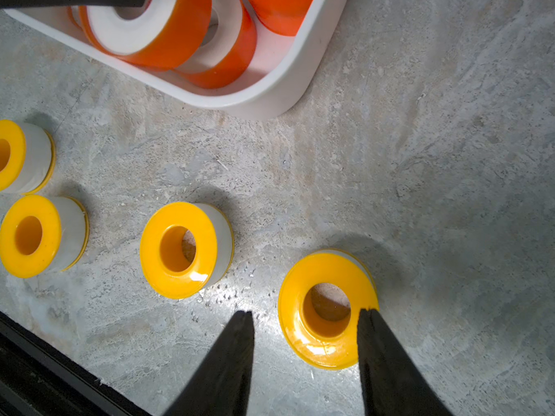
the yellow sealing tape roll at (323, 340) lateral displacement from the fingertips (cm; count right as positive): 1.3
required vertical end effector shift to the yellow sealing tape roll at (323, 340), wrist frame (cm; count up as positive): -6.0
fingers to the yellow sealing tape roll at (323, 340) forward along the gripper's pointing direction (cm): 3.5
